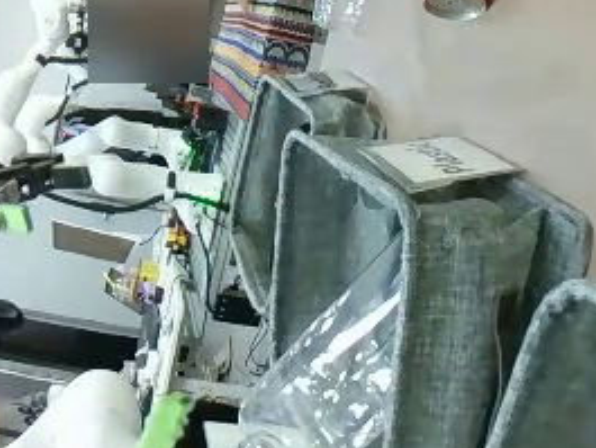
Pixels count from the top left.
> What depth does the camera see point column 455, row 133 at?
Options: 0.291 meters | 3.053 meters | 1.395 meters | 0.638 meters
0.638 meters
> Work out whether point column 423, row 84 or point column 464, row 377 is the more distant one.
Options: point column 464, row 377 | point column 423, row 84
point column 423, row 84
> At what distance from the camera does point column 291, row 397 appear?
Options: 0.551 meters | 0.159 meters | 0.296 meters
0.551 meters
> Point column 574, row 435 and point column 248, row 73: how much farther off is the second one?
Options: 1.212 meters | 0.690 meters | 2.130 meters | 0.393 meters
2.130 meters
